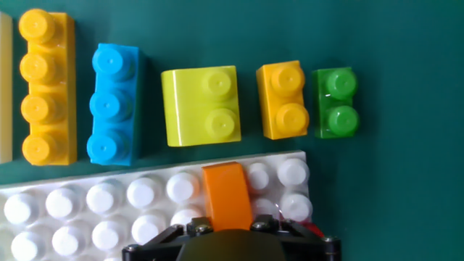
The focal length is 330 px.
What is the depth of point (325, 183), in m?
0.32
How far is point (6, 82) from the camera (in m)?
0.28
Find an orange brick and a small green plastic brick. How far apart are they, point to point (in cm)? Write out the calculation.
Orange brick: at (226, 189), depth ≈ 22.2 cm
Small green plastic brick: at (334, 80), depth ≈ 28.1 cm
Difference in the image plane ≈ 12.3 cm
Depth difference = 28.1 − 22.2 = 5.9 cm
Straight-line distance = √(difference in the image plane² + depth difference²) = √(12.3² + 5.9²) = 13.6 cm
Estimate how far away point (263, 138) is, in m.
0.32
